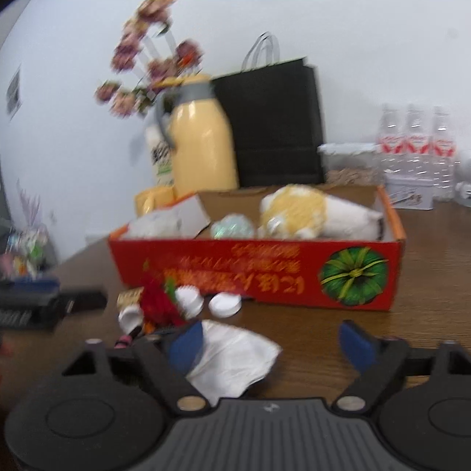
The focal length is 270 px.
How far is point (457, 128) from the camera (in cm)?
48.9
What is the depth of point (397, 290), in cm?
26.5
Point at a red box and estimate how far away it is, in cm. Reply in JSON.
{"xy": [327, 273], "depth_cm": 23.2}
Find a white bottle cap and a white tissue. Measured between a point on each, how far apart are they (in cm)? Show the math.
White bottle cap: pixel (224, 305), depth ≈ 26.0 cm
White tissue: pixel (238, 357), depth ≈ 15.5 cm
Offset across the image ≈ 3.0 cm
Depth offset = 26.0 − 15.5 = 10.5 cm
Straight-line distance = √(offset across the image² + depth offset²) = √(3.0² + 10.5²) = 10.9 cm
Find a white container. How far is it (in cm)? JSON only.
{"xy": [409, 192], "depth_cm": 49.1}
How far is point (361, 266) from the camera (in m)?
0.219
